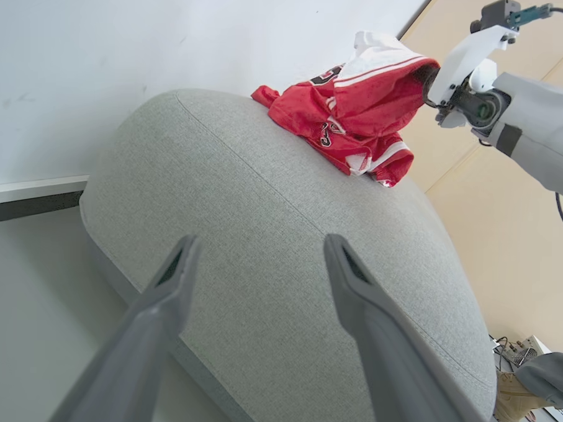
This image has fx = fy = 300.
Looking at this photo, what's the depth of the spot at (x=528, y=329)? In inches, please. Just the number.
54.3
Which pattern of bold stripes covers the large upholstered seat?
The large upholstered seat has no bold stripes; its fabric is plain.
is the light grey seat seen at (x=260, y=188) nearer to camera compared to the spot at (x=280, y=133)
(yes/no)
Yes.
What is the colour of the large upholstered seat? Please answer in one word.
Grey
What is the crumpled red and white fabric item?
A piece of clothing
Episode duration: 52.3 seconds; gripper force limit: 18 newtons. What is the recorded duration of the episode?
The recorded duration of the episode is 52.3 seconds.
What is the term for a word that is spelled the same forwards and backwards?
A palindrome
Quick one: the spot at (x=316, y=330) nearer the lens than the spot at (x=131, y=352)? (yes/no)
No.
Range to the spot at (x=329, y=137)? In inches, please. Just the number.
16.7
